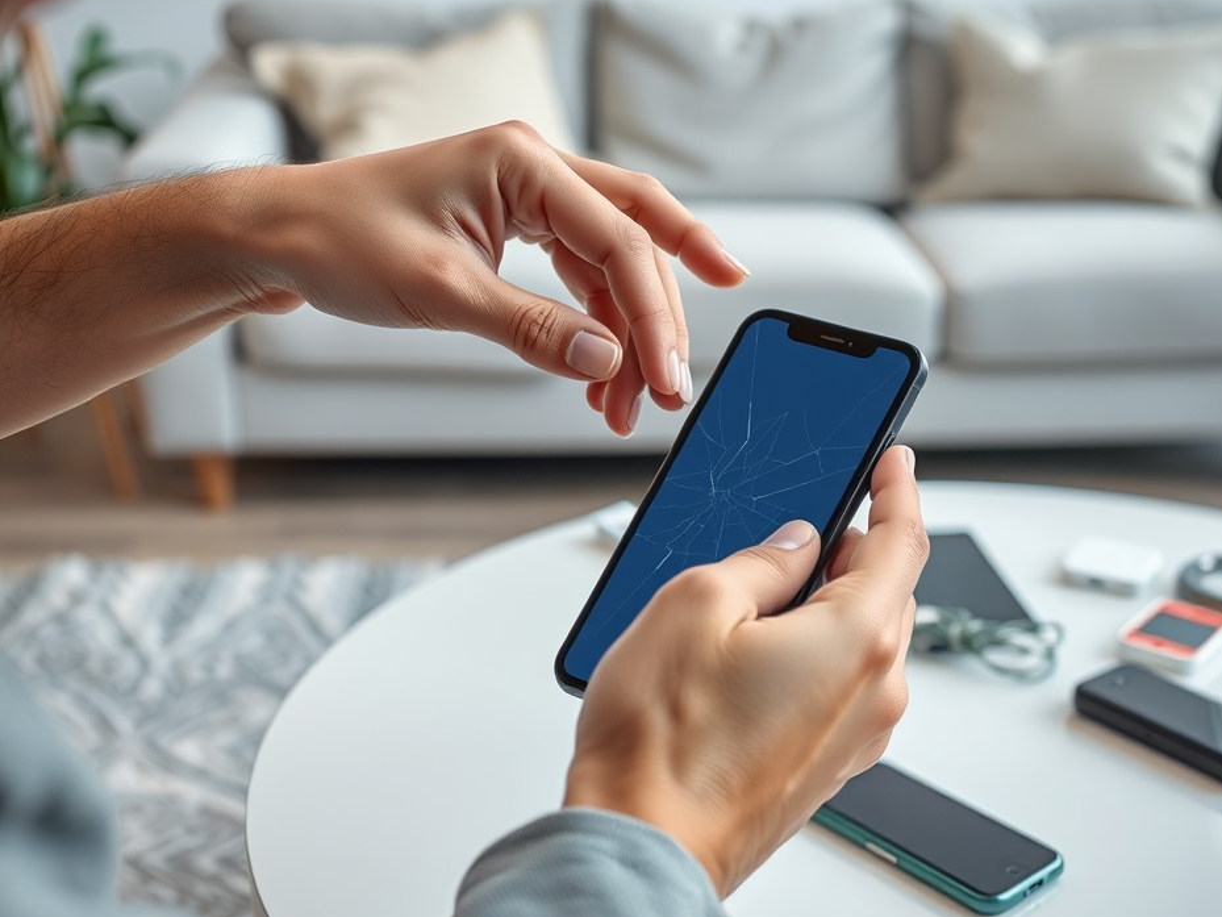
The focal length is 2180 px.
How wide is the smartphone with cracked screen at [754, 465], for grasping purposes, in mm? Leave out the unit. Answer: 78
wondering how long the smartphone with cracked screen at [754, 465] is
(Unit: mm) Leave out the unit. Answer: 183
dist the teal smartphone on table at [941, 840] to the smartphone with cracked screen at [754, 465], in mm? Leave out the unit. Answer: 163
